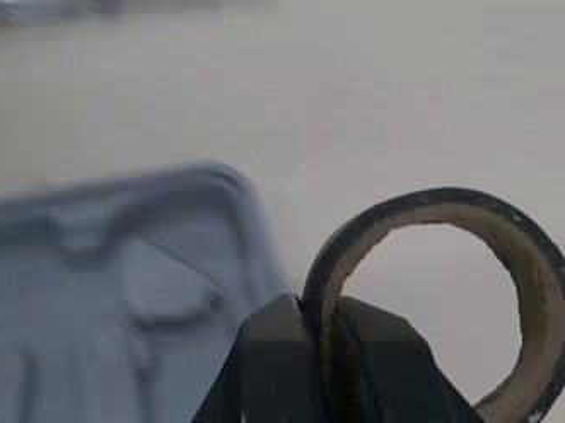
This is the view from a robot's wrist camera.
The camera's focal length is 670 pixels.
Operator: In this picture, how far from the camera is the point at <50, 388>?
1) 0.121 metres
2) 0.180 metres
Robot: 2
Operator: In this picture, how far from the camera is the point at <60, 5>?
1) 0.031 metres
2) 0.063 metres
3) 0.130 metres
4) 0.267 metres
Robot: 4
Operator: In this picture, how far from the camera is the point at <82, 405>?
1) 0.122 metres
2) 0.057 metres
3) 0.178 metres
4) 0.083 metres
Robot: 3
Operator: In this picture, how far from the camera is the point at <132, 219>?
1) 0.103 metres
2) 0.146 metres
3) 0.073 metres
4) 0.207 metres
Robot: 4
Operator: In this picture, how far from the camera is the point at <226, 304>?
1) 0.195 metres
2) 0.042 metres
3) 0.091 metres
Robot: 1
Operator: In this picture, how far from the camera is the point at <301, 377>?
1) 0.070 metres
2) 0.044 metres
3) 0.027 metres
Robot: 1
